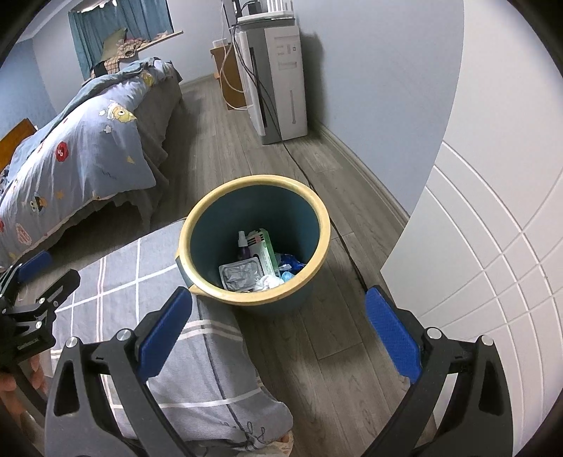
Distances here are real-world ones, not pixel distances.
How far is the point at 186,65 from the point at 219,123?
2.000 m

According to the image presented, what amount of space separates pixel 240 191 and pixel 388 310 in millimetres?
394

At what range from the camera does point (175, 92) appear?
151.0 cm

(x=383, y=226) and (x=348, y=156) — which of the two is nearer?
(x=383, y=226)

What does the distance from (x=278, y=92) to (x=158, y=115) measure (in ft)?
2.394

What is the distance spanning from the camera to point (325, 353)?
44.3cm

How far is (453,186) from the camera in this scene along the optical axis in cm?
22.7

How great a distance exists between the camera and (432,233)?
0.299 metres

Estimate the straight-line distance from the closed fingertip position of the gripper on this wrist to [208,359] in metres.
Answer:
0.220

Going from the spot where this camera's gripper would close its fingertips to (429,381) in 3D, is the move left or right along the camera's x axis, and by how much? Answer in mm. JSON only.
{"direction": "right", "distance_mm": 43}

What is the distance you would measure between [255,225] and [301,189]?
0.165 m

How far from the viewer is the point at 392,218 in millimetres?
626

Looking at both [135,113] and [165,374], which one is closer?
[165,374]

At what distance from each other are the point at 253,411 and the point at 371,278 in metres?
0.445

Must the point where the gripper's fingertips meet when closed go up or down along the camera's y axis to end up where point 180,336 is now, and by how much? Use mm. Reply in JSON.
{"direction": "down", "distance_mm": 130}

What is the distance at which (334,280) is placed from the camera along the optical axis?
0.555 meters

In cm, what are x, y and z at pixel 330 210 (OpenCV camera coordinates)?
(17.0, -6.6, 70.2)

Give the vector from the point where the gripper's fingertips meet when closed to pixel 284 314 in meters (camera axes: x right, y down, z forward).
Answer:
(0.013, 0.174, 0.385)

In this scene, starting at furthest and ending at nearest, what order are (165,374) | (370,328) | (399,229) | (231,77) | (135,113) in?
(231,77) > (135,113) > (399,229) > (370,328) > (165,374)

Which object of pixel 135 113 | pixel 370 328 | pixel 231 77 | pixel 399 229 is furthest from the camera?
pixel 231 77

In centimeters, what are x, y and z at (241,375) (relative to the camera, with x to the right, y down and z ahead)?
(-5.9, 22.7, 27.8)

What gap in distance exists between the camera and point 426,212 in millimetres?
305

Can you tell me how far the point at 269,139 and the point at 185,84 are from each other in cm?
246.9

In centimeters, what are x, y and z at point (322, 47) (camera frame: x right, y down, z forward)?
(16.8, -70.8, 60.3)

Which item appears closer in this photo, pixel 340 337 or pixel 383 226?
pixel 340 337

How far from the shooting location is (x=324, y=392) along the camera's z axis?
38.7cm

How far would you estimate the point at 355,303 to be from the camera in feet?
1.667
